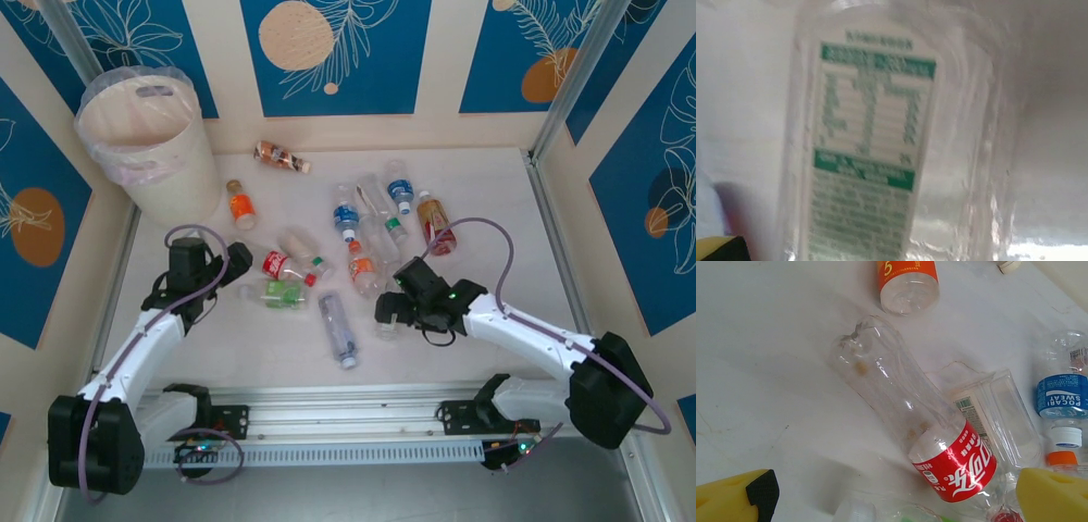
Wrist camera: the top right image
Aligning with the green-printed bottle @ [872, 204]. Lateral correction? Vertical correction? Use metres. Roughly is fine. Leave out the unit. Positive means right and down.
[-0.02, 0.00]

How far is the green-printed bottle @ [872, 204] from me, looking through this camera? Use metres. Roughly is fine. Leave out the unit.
0.10

